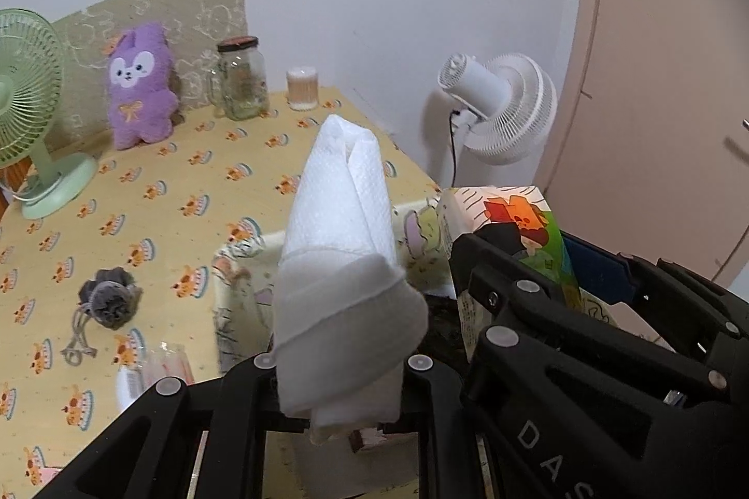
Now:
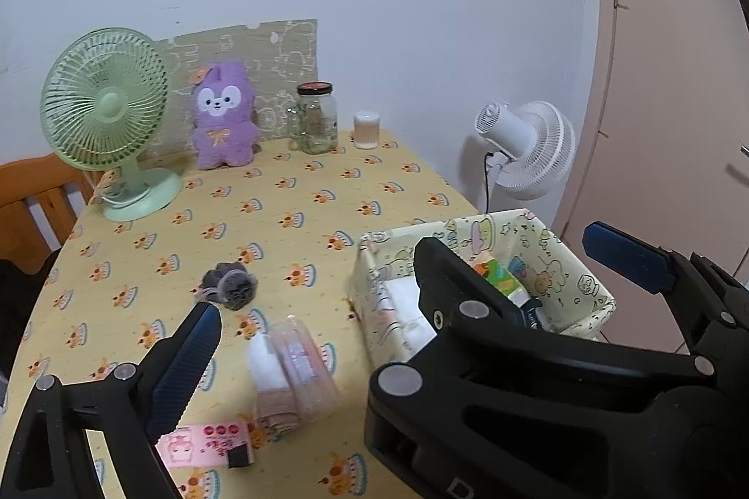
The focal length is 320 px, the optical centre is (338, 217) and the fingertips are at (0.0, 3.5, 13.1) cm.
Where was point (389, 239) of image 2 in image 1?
[258, 254]
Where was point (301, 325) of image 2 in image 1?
[178, 354]
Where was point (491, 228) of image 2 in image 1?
[438, 220]
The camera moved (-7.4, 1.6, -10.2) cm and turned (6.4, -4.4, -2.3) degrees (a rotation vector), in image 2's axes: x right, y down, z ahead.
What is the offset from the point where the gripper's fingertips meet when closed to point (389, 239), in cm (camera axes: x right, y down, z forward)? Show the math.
Same point in image 1: (258, 254)
Lens distortion: small
Corrected for the turn = (258, 254) rotated by (-6.4, 4.4, 2.3) degrees = (280, 287)
Shift in x = 280 - 389 = -109 px
Pixels from centre = 280 - 338 = -58 px
Depth = (focal length · move right - pixels from centre · move ahead) / shift = (320 · (-7.4) - (-58) · (-10.2)) / (-109) = (-2368 - 591.6) / (-109) = -2959.6 / (-109) = 27.2 cm
Right of the camera = (x - centre x) · depth / focal length = (389 - 338) · 27.2 / 320 = 4.3 cm
Down from the camera = (y - centre y) · depth / focal length = (239 - 217) · 27.2 / 320 = 1.9 cm
Offset = (right, down, depth) - fingertips = (4.3, 1.9, 27.2) - (0.0, 3.5, 13.1) = (4.3, -1.6, 14.1) cm
Would the fingertips close on that exact spot? no
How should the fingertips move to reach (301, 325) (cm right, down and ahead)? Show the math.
Same point in image 1: (178, 354)
Lens distortion: too large to triangulate
Estimated depth ≈ 30.1 cm
Right of the camera ≈ -3.6 cm
Down from the camera ≈ 10.6 cm
Offset = (right, down, depth) - fingertips = (-3.6, 10.6, 30.1) - (0.0, 3.5, 13.1) = (-3.6, 7.1, 17.0) cm
Would the fingertips close on that exact spot? no
